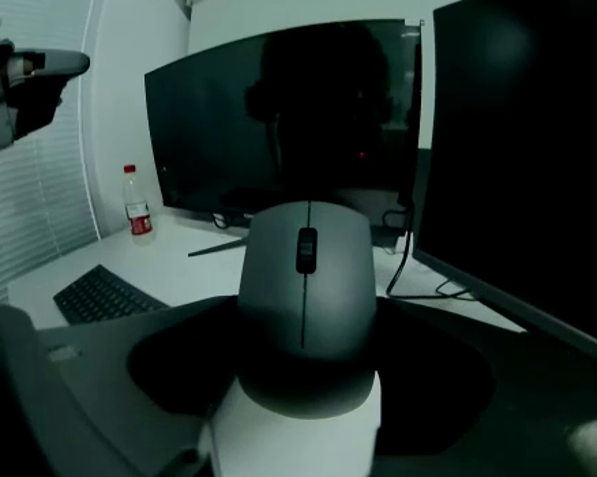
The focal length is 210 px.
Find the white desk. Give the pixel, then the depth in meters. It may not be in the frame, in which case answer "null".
<226, 254>, 0.488 m

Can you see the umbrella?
no

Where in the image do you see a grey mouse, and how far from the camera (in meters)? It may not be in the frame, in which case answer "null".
<304, 290>, 0.078 m

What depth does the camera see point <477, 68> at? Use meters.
Estimated at 0.111 m.

